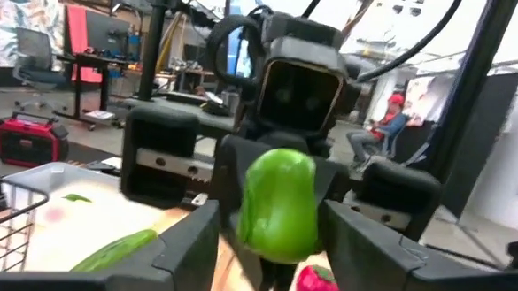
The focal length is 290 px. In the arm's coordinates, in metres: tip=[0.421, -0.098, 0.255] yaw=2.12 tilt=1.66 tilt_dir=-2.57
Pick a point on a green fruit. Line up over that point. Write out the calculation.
Green fruit: pixel (276, 225)
Going straight down, the gripper lands at: (271, 211)
Offset right in the image: about 0.001 m
Offset up in the image: about -0.014 m
Image right, in the arm's axes = (cos(yaw), sin(yaw)) = (cos(2.12), sin(2.12)) = (-0.522, 0.853)
Image up, in the arm's axes = (-sin(yaw), cos(yaw)) = (-0.853, -0.522)
Move = offset right * image right + offset up * image up = 0.001 * (-0.522, 0.853) + (-0.014) * (-0.853, -0.522) = (0.011, 0.008) m
Target = tip + move = (0.421, -0.098) + (0.011, 0.008) = (0.432, -0.090) m
Distance to move = sqrt(0.011^2 + 0.008^2) = 0.014 m
Already lined up (within 0.02 m)? 0.014 < 0.02, so yes
